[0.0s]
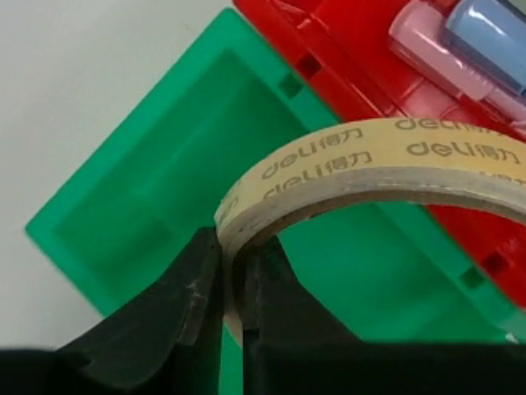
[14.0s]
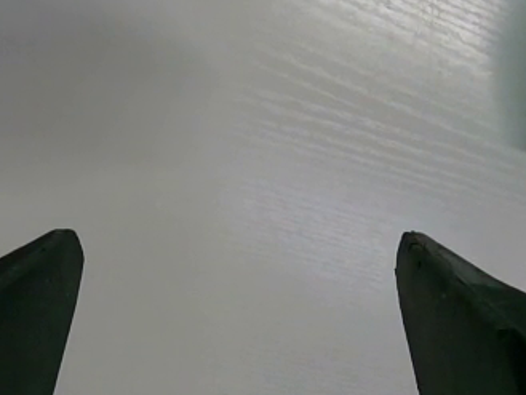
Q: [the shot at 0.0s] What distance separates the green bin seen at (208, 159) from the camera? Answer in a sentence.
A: The z-distance from the camera to the green bin seen at (208, 159) is 0.288 metres.
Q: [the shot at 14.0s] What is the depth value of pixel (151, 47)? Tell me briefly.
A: The range from the camera to pixel (151, 47) is 0.227 metres.
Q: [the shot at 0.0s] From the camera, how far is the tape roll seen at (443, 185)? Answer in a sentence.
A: The tape roll seen at (443, 185) is at a depth of 0.109 metres.
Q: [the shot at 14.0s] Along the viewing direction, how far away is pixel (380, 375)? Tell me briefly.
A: Pixel (380, 375) is at a depth of 0.325 metres.
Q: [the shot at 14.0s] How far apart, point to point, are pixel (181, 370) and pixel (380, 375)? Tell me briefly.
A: The distance from pixel (181, 370) to pixel (380, 375) is 0.103 metres.
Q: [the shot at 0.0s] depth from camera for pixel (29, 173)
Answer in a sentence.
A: From the look of it, pixel (29, 173) is 0.320 metres from the camera.
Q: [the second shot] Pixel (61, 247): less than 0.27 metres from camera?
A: yes
